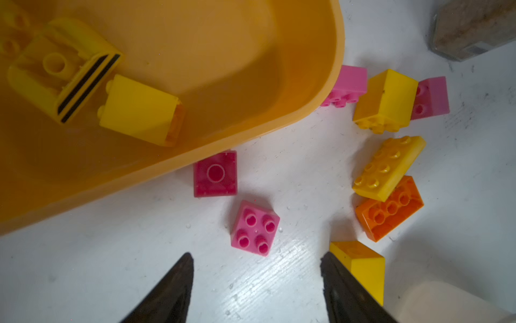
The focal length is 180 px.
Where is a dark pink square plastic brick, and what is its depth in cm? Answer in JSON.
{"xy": [215, 169], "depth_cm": 13.8}
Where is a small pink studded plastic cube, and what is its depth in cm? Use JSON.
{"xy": [253, 232], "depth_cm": 14.5}
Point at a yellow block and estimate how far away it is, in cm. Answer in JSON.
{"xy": [384, 106], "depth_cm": 15.2}
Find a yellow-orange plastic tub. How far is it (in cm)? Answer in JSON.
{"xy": [248, 59], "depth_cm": 15.7}
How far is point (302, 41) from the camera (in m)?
0.133
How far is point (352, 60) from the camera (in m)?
0.180
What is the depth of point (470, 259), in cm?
20.8
